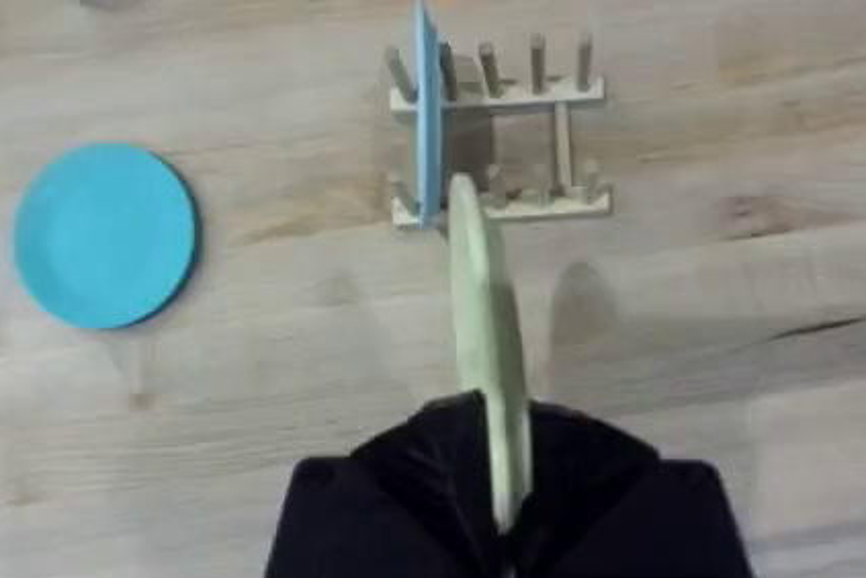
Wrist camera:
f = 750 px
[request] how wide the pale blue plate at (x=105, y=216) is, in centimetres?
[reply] Approx. 11.4 cm.
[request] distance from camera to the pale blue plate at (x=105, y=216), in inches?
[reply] Approx. 18.1 in.
